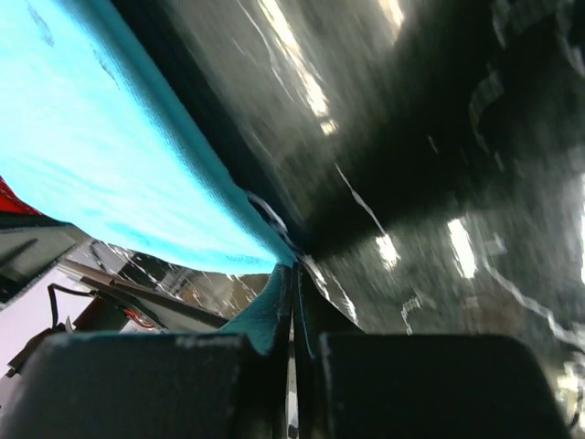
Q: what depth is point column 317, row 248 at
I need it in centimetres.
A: About 13.7 cm.
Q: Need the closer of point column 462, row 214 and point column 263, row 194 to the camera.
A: Point column 462, row 214.
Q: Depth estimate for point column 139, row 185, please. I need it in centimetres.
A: About 15.0 cm.
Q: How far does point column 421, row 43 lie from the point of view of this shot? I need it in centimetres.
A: About 6.3 cm.
